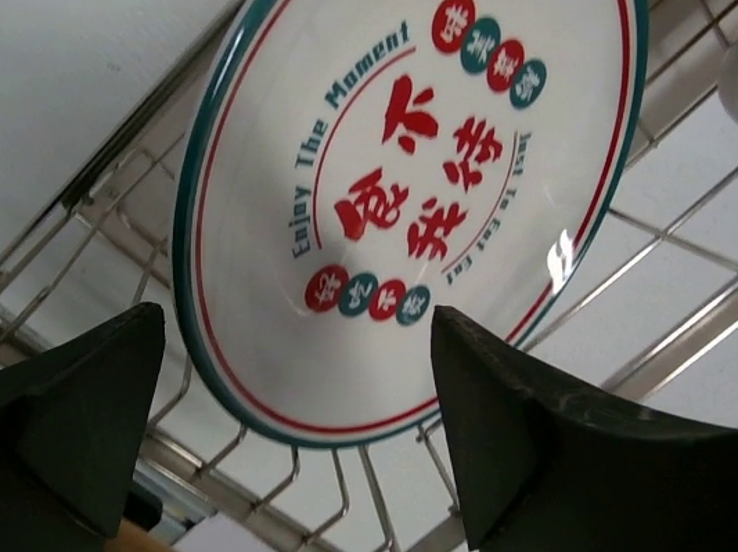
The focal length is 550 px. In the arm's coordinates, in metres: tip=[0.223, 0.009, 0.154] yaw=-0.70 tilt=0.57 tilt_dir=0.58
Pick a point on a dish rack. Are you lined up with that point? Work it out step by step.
Dish rack: pixel (701, 4)
Going straight down, the gripper lands at: (284, 284)
Gap right in the image ≈ 0.224 m
Gap up in the image ≈ 0.092 m
Image right, in the arm's axes = (cos(yaw), sin(yaw)) = (cos(-0.70), sin(-0.70)) = (0.765, -0.644)
Image up, in the arm's axes = (-sin(yaw), cos(yaw)) = (0.644, 0.765)
Move = gap right × image right + gap up × image up = 0.224 × (0.765, -0.644) + 0.092 × (0.644, 0.765) = (0.231, -0.074) m
New position = tip + move = (0.223, 0.009) + (0.231, -0.074) = (0.454, -0.065) m
Length of the move = √(0.231² + (-0.074)²) = 0.243 m
Lined up (within 0.02 m)? 0.243 ≥ 0.02, so no
